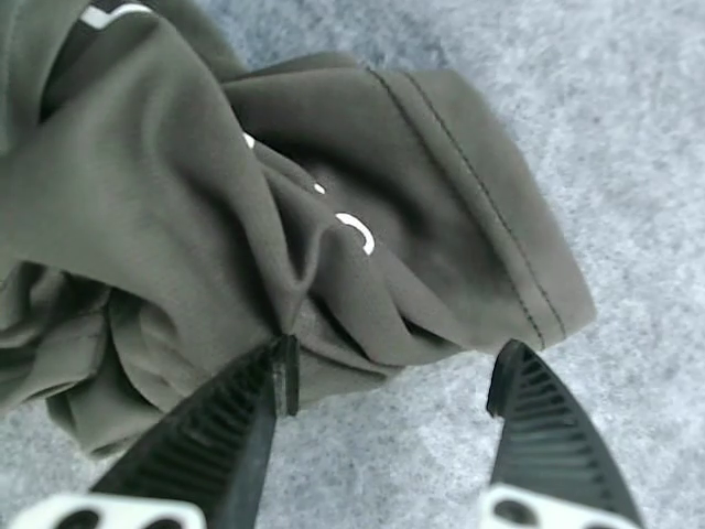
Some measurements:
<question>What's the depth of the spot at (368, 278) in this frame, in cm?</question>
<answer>Somewhere near 13.0 cm.</answer>
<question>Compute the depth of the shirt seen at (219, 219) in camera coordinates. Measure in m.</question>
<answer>0.124 m or so.</answer>
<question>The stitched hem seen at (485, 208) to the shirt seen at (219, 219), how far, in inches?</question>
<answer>Somewhere around 2.7 in.</answer>
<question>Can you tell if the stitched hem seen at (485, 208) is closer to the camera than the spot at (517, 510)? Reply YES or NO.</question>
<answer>NO.</answer>
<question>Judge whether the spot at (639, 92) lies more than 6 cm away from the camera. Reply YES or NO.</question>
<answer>YES.</answer>
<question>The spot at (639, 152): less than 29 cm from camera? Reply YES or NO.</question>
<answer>YES.</answer>
